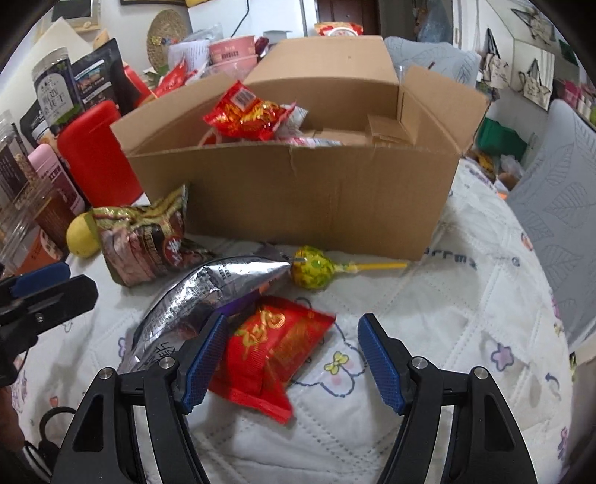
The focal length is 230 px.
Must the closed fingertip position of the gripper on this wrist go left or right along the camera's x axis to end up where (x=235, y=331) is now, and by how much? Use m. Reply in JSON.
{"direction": "left", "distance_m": 0.031}

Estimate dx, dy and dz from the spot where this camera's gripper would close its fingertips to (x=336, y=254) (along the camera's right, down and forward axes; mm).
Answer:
(30, -37, 34)

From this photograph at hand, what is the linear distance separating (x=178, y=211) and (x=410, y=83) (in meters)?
0.27

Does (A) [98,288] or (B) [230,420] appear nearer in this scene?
(B) [230,420]

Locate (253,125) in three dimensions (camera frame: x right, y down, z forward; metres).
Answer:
(-0.040, -0.130, 0.203)

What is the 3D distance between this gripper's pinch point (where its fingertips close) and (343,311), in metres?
0.03

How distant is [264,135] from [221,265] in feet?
0.48

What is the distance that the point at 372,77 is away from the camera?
0.23 metres

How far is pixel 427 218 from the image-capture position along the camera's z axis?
12.0cm

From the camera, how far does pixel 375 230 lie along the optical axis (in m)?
0.14

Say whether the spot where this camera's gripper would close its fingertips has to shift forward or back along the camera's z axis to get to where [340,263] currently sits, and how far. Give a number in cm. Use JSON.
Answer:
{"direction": "forward", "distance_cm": 2.9}

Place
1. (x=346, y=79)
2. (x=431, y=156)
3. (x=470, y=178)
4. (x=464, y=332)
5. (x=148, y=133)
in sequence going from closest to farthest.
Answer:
(x=431, y=156)
(x=464, y=332)
(x=148, y=133)
(x=470, y=178)
(x=346, y=79)

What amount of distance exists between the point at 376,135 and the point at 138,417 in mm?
300

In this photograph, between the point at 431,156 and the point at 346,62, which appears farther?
the point at 346,62

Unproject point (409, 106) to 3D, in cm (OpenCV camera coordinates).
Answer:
(12.7, -16.2, 18.8)

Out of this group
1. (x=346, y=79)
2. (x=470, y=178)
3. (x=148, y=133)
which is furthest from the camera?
(x=346, y=79)

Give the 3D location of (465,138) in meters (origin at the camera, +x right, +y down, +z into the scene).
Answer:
(0.090, -0.060, 0.083)

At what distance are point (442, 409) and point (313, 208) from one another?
0.472 ft

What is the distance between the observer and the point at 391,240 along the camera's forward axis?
0.14 meters

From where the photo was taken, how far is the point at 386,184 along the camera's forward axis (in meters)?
0.11

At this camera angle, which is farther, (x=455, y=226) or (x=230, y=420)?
(x=455, y=226)

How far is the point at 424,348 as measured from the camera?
0.371 ft

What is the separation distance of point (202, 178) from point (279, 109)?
6.08 inches

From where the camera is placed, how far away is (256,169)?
11.7cm

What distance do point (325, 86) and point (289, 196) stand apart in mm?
238

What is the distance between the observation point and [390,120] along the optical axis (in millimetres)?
235

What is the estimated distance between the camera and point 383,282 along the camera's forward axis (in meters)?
0.14
